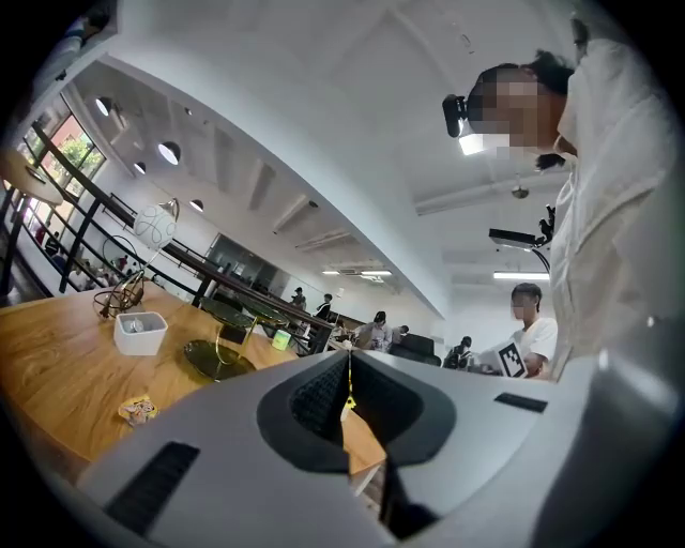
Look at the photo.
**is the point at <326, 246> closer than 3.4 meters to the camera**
no

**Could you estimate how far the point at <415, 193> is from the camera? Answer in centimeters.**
roughly 260.0 centimeters

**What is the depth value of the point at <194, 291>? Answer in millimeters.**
roughly 972 millimeters

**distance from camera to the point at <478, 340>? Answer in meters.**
roughly 3.022 meters

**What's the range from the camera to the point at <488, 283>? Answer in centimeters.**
roughly 340.5 centimeters

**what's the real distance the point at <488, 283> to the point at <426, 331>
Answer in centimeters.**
roughly 210.1 centimeters

